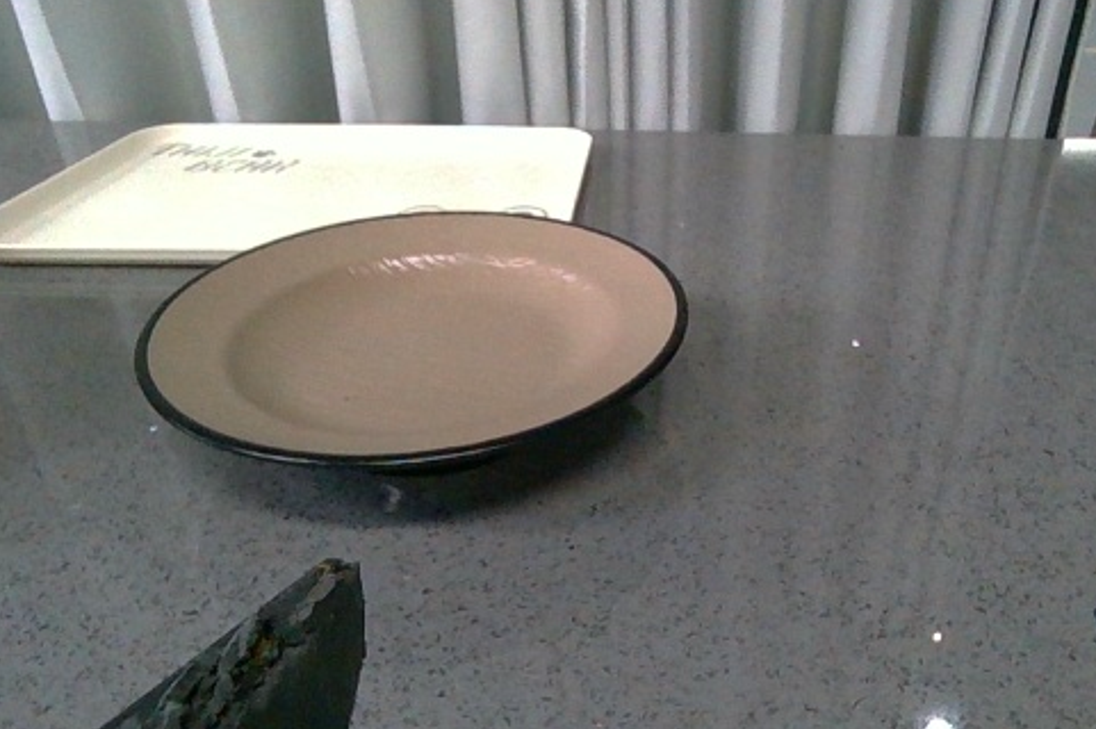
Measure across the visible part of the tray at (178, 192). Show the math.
True span ≈ 37.7 cm
Opposite edges: (23, 193), (577, 193)
Span in the image = 577 - 23 = 554 px
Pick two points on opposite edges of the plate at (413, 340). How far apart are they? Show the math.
True span ≈ 21.3 cm
Opposite edges: (140, 342), (680, 342)
Span in the image = 680 - 140 = 540 px
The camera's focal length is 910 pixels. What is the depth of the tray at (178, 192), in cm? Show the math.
Depth = focal length * true span / span in the image = 910 * 37.7 / 554 = 61.9 cm
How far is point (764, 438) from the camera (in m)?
0.387
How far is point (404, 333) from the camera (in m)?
0.423
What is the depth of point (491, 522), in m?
0.337
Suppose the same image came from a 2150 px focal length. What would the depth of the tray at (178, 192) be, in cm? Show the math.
Depth = focal length * true span / span in the image = 2150 * 37.7 / 554 = 146.3 cm
